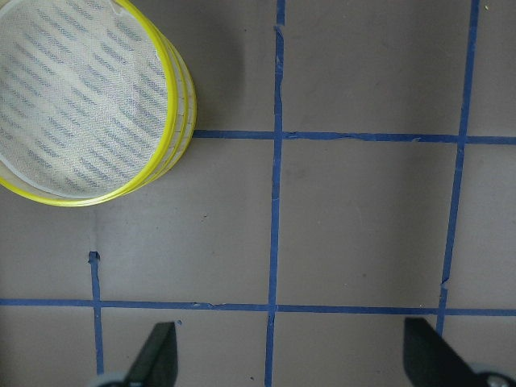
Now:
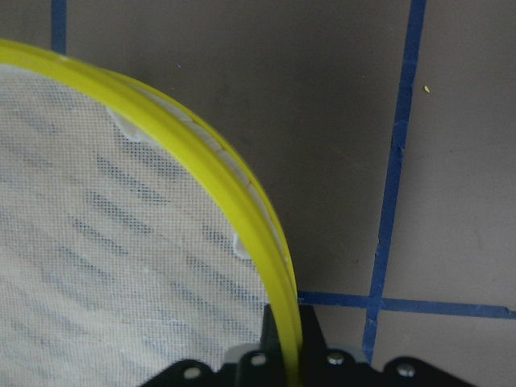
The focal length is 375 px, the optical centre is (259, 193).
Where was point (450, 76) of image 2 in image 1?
[500, 0]
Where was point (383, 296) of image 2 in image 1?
[467, 134]
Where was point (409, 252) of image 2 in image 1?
[481, 106]
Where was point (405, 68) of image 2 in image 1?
out of view
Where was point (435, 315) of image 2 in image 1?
[499, 145]
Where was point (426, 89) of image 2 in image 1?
[486, 7]
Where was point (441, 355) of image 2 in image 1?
[503, 172]
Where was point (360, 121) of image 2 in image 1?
[450, 28]
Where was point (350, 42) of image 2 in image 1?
out of view
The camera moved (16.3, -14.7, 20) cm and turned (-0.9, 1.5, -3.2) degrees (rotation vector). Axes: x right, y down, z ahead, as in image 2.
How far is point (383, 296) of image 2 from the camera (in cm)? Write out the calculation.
Same point in image 1: (467, 134)
Lens distortion: small
Corrected for the turn = (467, 134) rotated by (0.9, -1.5, 3.2) degrees = (458, 140)
Disparity in y = 140 − 296 = -156 px
Pixels from centre = 140 − 193 = -53 px
Depth = (focal length × move down − pixels from centre × move ahead) / disparity = (375 × (-14.7) − (-53) × 20) / (-156) = (-5512.5 − (-1060)) / (-156) = -4452.5 / (-156) = 28.5 cm
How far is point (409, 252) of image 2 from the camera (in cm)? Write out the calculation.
Same point in image 1: (481, 106)
Lens distortion: small
Corrected for the turn = (481, 106) rotated by (0.9, -1.5, 3.2) degrees = (473, 113)
Disparity in y = 113 − 252 = -139 px
Pixels from centre = 113 − 193 = -80 px
Depth = (focal length × move down − pixels from centre × move ahead) / disparity = (375 × (-14.7) − (-80) × 20) / (-139) = (-5512.5 − (-1600)) / (-139) = -3912.5 / (-139) = 28.1 cm
